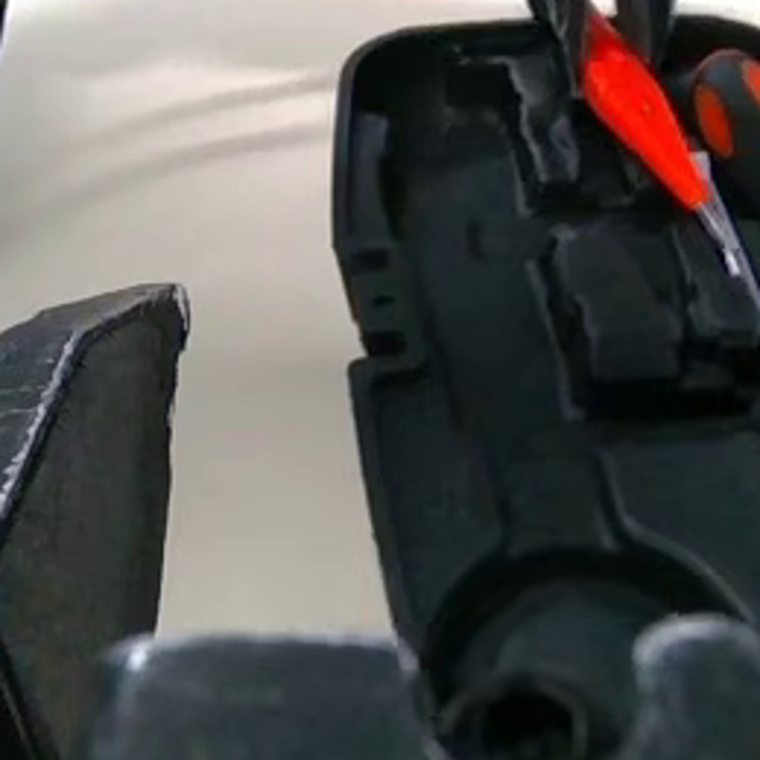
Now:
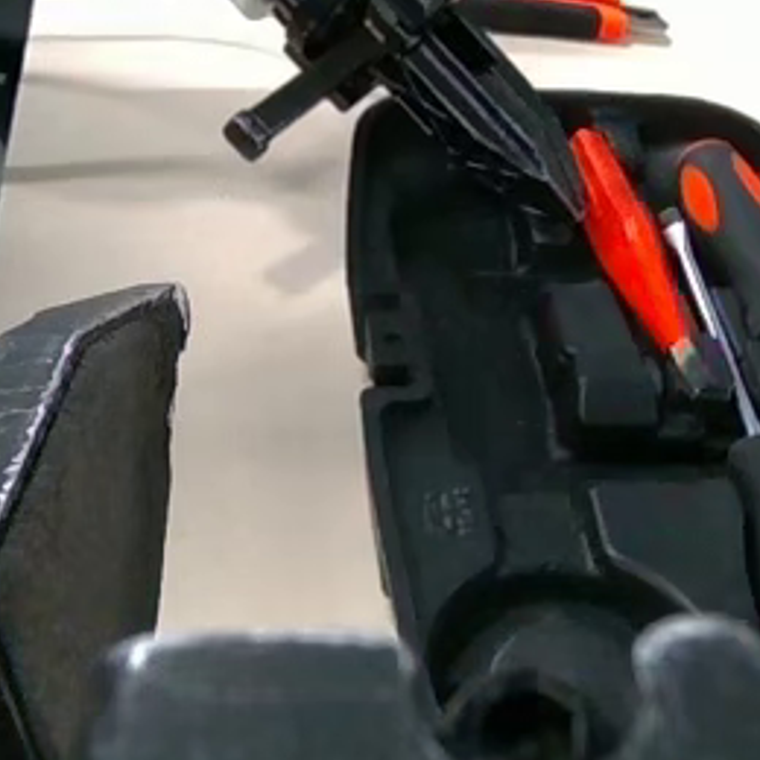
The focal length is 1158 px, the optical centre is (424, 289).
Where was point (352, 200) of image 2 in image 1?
[339, 152]
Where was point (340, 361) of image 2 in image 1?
[339, 324]
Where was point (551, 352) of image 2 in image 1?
[560, 302]
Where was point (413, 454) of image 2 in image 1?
[408, 429]
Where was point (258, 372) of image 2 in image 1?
[252, 342]
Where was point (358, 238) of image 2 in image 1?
[345, 194]
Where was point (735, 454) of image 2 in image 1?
out of view
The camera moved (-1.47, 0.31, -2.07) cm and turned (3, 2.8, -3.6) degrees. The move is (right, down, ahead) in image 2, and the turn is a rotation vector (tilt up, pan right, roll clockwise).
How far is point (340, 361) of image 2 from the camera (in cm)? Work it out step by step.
Match in image 1: (339, 324)
Lens distortion: small
Corrected for the turn = (339, 324) rotated by (-3, -2.8, 3.6) degrees = (278, 378)
Disparity in x = 278 - 340 = -62 px
Pixels from centre = 278 - 424 = -146 px
Depth = (focal length * move right - pixels from centre * move ahead) / disparity = (1158 * (-1.47) - (-146) * (-2.07)) / (-62) = (-1702.26 - 302.22) / (-62) = -2004.48 / (-62) = 32.3 cm
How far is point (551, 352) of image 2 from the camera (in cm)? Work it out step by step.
Match in image 1: (560, 302)
Lens distortion: small
Corrected for the turn = (560, 302) rotated by (-3, -2.8, 3.6) degrees = (500, 369)
Disparity in x = 500 - 551 = -51 px
Pixels from centre = 500 - 424 = 76 px
Depth = (focal length * move right - pixels from centre * move ahead) / disparity = (1158 * (-1.47) - 76 * (-2.07)) / (-51) = (-1702.26 - (-157.32)) / (-51) = -1544.94 / (-51) = 30.3 cm
